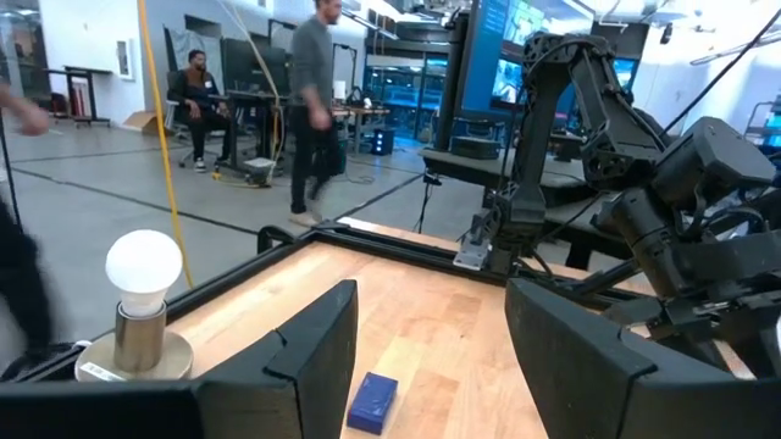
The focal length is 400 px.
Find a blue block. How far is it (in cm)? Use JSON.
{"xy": [370, 409], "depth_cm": 37.2}
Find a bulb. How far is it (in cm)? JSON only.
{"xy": [144, 254], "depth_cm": 33.6}
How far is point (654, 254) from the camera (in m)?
0.37
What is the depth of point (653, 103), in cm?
483.8
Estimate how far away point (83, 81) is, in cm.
533.4
